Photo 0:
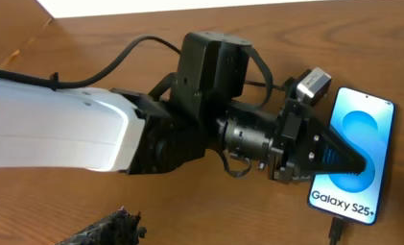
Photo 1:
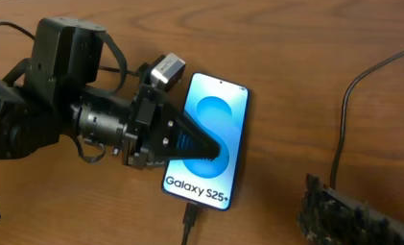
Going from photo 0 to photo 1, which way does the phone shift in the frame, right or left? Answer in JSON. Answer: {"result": "left"}
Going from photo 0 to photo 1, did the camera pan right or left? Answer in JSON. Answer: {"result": "right"}
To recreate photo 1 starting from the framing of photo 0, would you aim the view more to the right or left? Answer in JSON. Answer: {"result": "right"}
